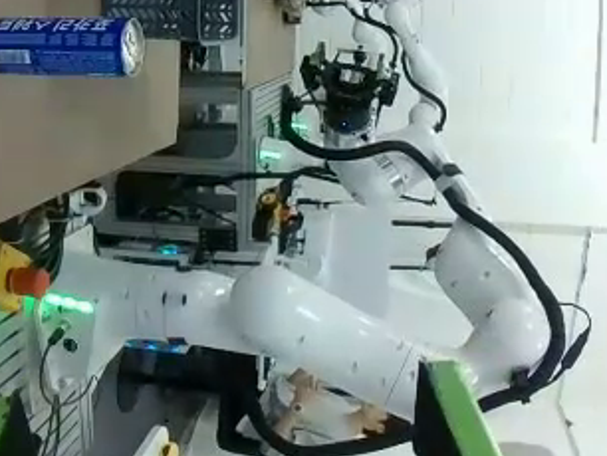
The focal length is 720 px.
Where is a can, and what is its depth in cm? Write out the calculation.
Pixel: (26, 44)
Opposite edges: (66, 18), (66, 74)
Size in the image = 74 − 18 = 56 px
Real size ≈ 4.9 cm
Distance = focal length × real size ÷ size in the image = 720 × 4.9 ÷ 56 = 63.0 cm
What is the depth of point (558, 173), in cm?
427.5
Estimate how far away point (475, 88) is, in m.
4.39
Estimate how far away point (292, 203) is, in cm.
345.8
